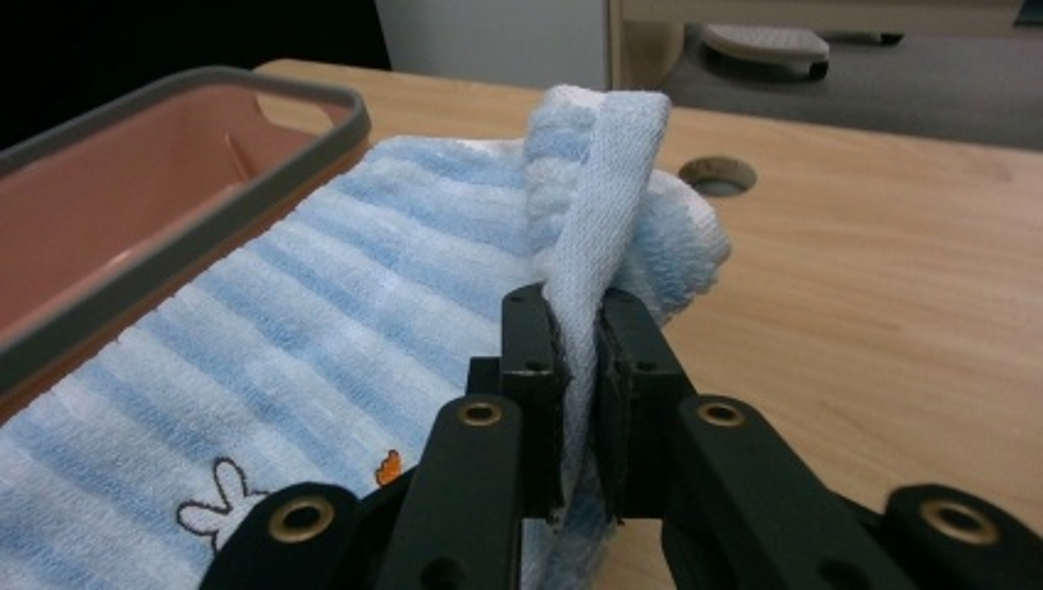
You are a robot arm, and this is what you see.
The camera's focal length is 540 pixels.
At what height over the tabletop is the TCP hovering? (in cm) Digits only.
12.2

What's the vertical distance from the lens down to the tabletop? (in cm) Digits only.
20.5

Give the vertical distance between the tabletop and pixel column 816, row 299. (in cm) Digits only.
0.0

